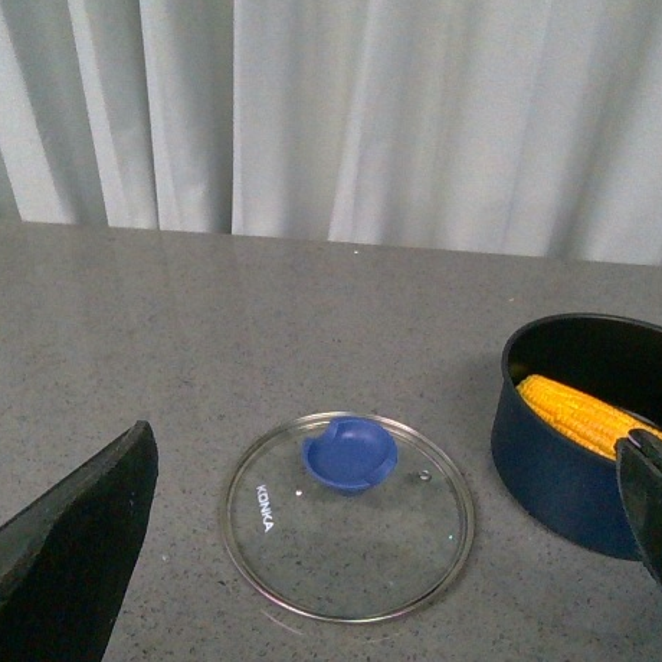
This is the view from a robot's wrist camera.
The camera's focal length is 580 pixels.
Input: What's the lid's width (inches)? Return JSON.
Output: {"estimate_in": 6.6}
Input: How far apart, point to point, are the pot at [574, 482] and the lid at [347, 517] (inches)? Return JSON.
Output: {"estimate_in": 5.7}
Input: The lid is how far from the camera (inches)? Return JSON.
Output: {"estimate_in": 15.0}
